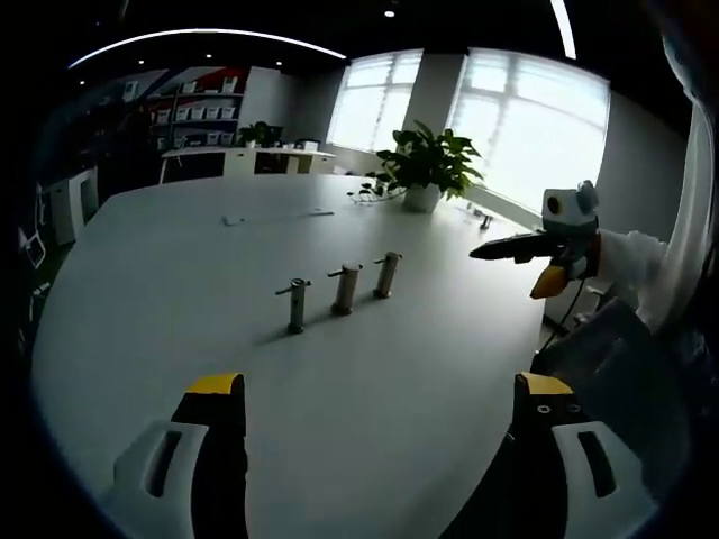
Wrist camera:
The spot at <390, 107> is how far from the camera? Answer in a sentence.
The distance between the camera and the spot at <390, 107> comes out to 282.4 centimeters.
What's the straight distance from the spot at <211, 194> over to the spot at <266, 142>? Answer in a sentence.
The distance separating the spot at <211, 194> and the spot at <266, 142> is roughly 311.7 centimeters.
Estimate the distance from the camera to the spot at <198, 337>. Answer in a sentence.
Along the camera's viewing axis, the spot at <198, 337> is 19.5 centimeters out.
